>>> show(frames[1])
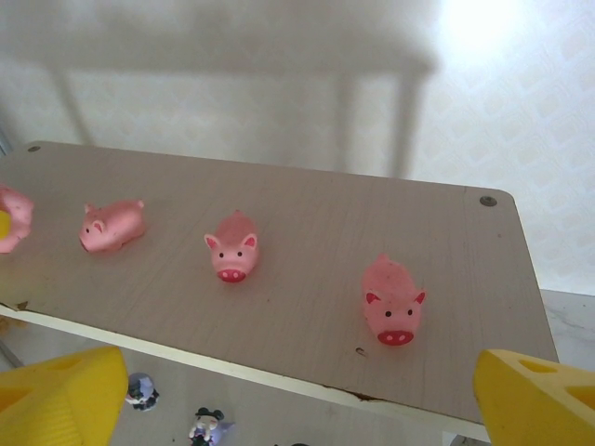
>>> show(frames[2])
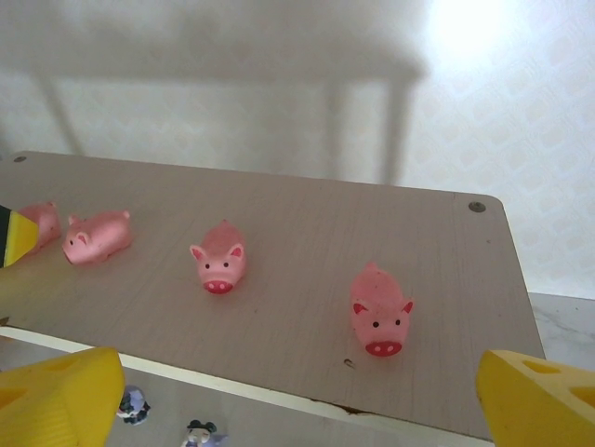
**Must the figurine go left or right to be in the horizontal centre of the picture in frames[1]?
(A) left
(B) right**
(B) right

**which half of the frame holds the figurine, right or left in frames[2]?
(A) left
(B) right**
(A) left

